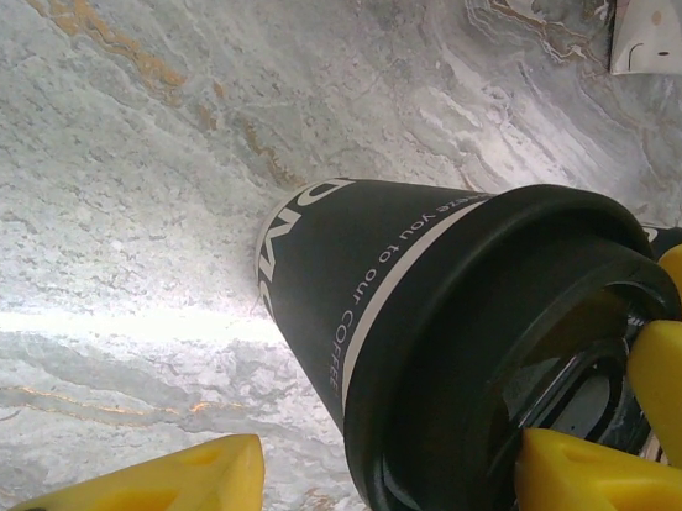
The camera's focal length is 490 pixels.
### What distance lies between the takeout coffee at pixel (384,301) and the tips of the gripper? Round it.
3 centimeters

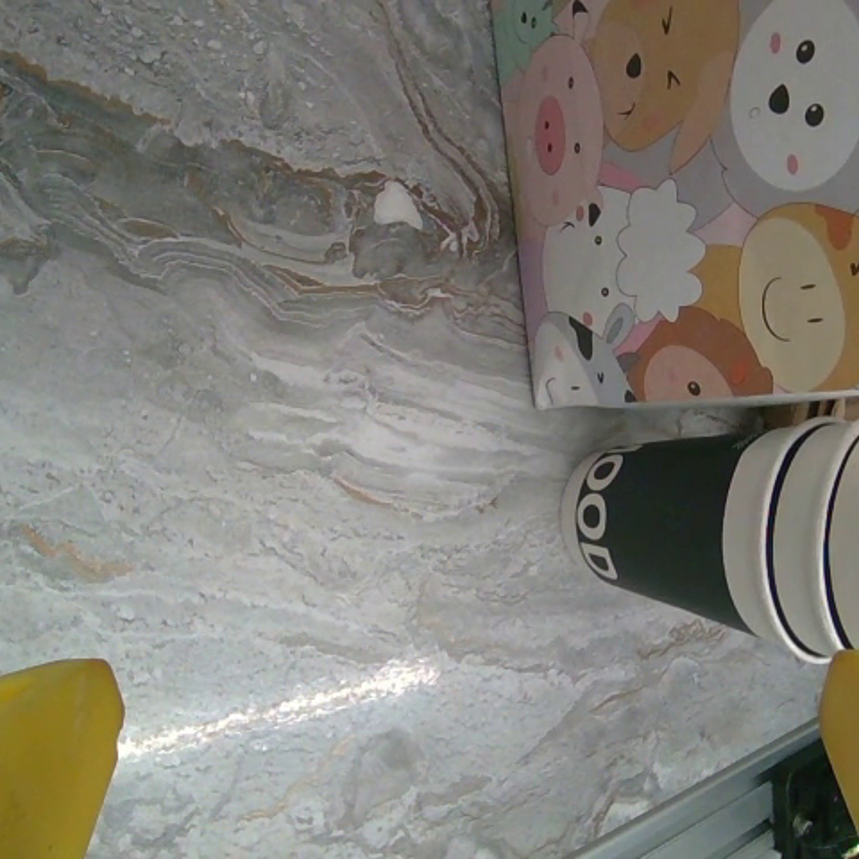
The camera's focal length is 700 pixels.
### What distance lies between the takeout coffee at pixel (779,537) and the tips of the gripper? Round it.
17 centimeters

